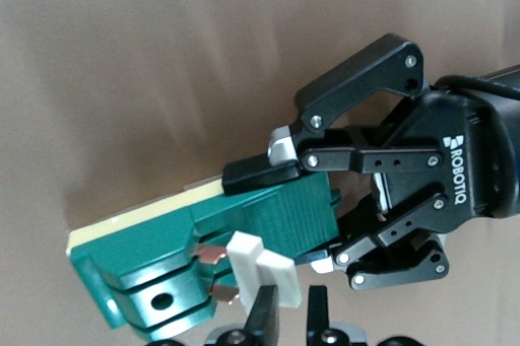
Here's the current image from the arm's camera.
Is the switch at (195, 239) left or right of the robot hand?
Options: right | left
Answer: left
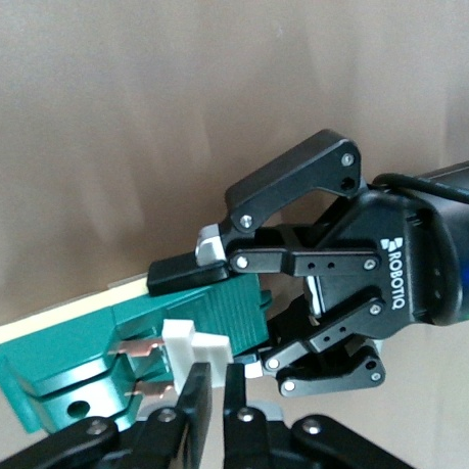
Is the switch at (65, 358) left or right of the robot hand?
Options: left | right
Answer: left
